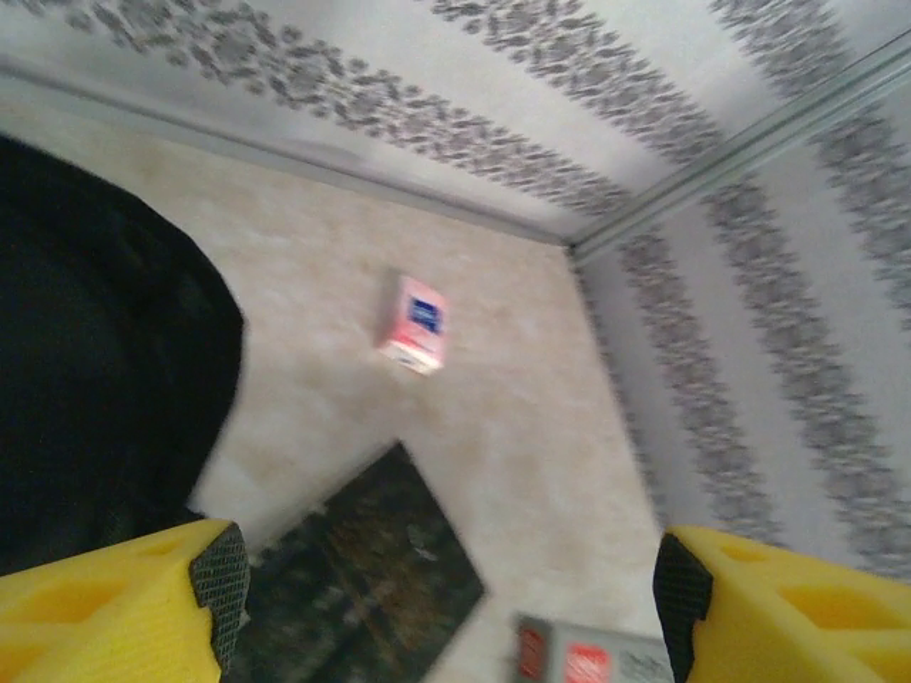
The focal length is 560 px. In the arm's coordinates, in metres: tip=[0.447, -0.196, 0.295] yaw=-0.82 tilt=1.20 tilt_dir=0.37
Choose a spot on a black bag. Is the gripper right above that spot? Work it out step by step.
Black bag: at (121, 323)
Going straight down, the gripper lands at: (41, 651)
Offset right in the picture ~ -0.028 m (measured in the arm's xy plane; from this camera angle, the point appears right of the landing spot)
Offset up in the picture ~ 0.145 m
Picture right, in the arm's axes = (cos(yaw), sin(yaw)) = (cos(-0.82), sin(-0.82)) = (0.682, -0.731)
Picture up, in the arm's axes = (-sin(yaw), cos(yaw)) = (0.731, 0.682)
Move = offset right * picture right + offset up * picture up = -0.028 * (0.682, -0.731) + 0.145 * (0.731, 0.682) = (0.087, 0.119) m
New position = tip + move = (0.447, -0.196) + (0.087, 0.119) = (0.534, -0.077) m
Length of the move = sqrt(0.087**2 + 0.119**2) = 0.147 m
Lined up (within 0.02 m)? 0.147 >= 0.02, so no
